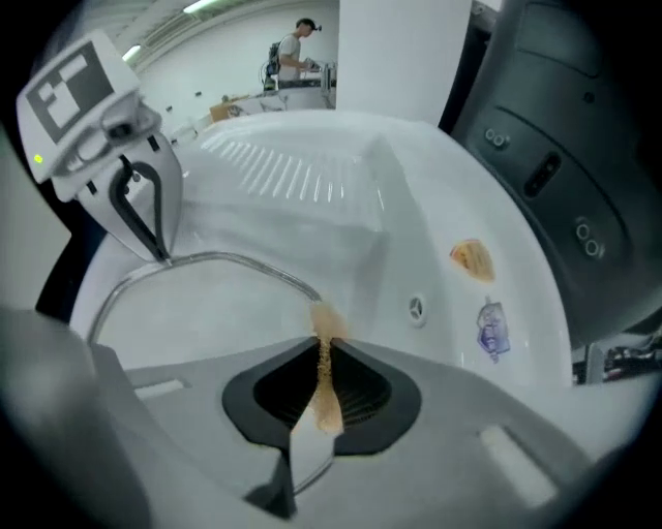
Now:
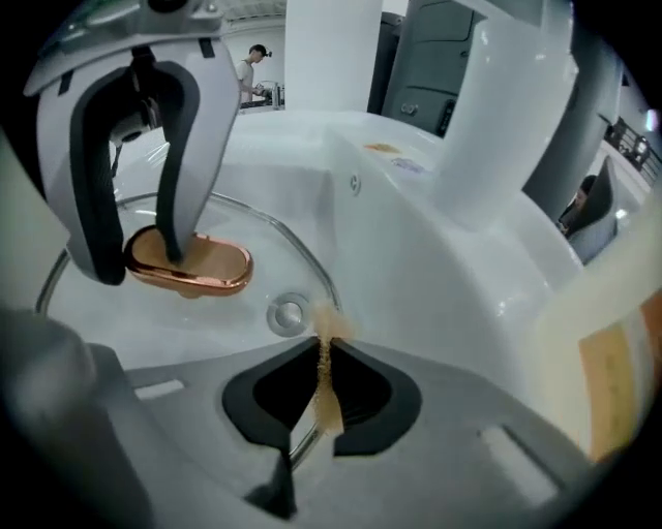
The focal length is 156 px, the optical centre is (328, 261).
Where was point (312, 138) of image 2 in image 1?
[368, 158]
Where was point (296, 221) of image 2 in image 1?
[331, 280]
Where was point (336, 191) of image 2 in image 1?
[388, 278]
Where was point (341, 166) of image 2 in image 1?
[404, 255]
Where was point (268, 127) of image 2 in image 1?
[311, 134]
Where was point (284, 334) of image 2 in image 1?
hidden
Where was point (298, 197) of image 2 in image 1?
[338, 258]
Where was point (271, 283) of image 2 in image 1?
hidden
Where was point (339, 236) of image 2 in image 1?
[377, 334]
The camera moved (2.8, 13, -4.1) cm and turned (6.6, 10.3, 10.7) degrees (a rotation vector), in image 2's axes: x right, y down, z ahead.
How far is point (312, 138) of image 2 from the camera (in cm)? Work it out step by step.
Same point in image 1: (368, 158)
Lens distortion: too large to triangulate
Estimated depth ≈ 31.3 cm
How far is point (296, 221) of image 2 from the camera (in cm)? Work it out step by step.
Same point in image 1: (331, 280)
Lens distortion: small
With the camera's turn undone = (331, 280) rotated by (-6.6, -10.3, -10.7) degrees = (308, 301)
Parallax in y = 301 - 221 = 80 px
Pixels from centre = 301 - 261 = 40 px
Depth = (focal length · move down - pixels from centre · move ahead) / parallax = (156 · 13 - 40 · (-4.1)) / 80 = (2028 - (-164)) / 80 = 2192 / 80 = 27.4 cm
